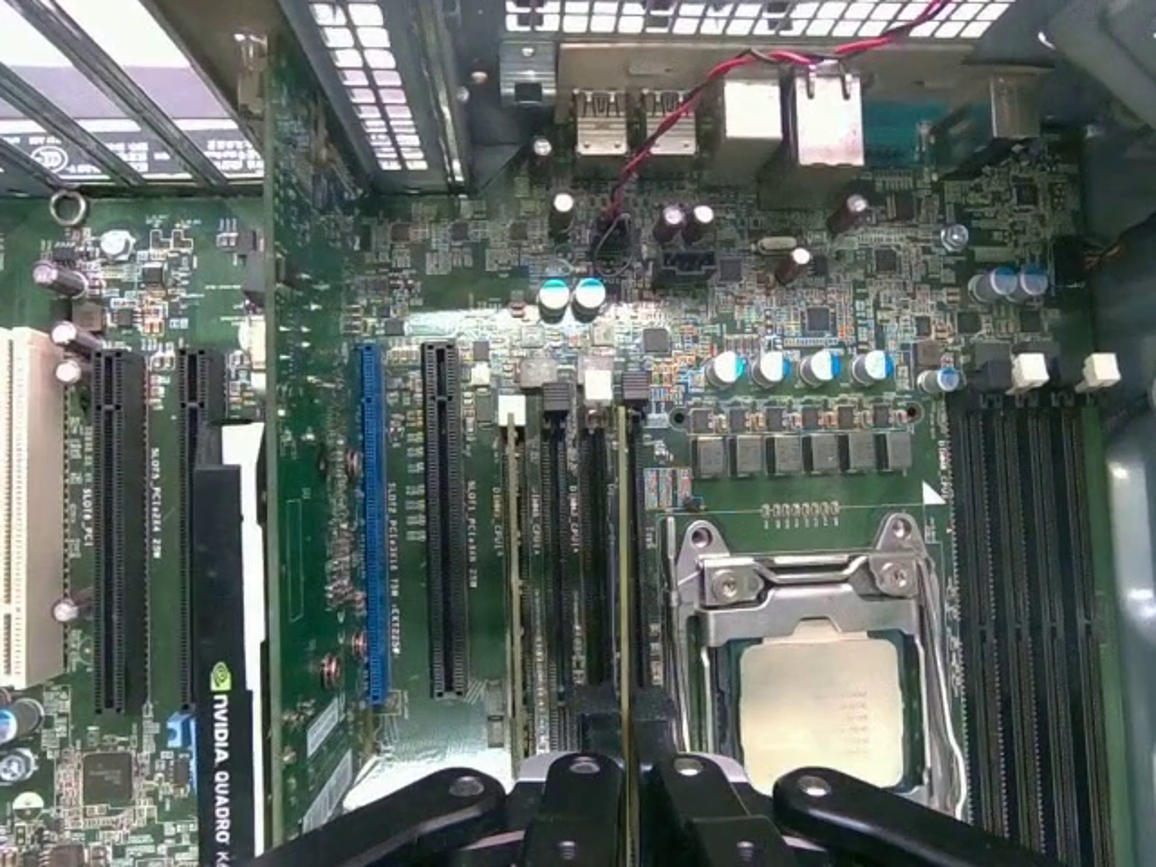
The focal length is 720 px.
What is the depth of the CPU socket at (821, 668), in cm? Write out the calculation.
True size ≈ 7.4 cm
Edge pixels: (674, 673), (944, 664)
Apparent size = sqrt((944 - 674)^2 + (673 - 664)^2) = 270 px
Distance = focal length * true size / apparent size = 720 * 7.4 / 270 = 19.7 cm
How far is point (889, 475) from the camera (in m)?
0.197
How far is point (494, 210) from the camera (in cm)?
19.4
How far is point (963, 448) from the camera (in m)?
0.194
